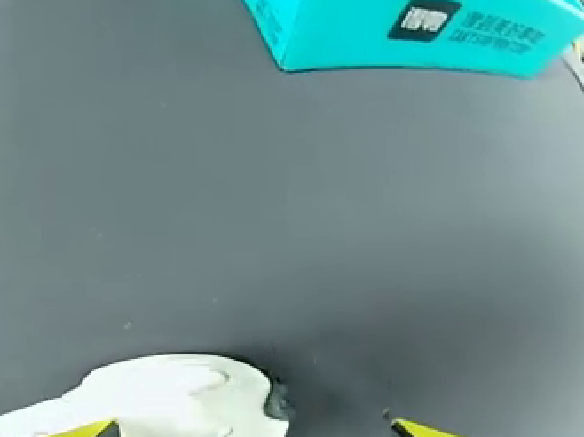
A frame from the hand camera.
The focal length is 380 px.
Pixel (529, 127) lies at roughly 0.373 meters from the camera.
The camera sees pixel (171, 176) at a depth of 0.242 meters.
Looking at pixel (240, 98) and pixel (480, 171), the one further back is pixel (480, 171).
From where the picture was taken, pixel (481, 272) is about 0.288 meters away.
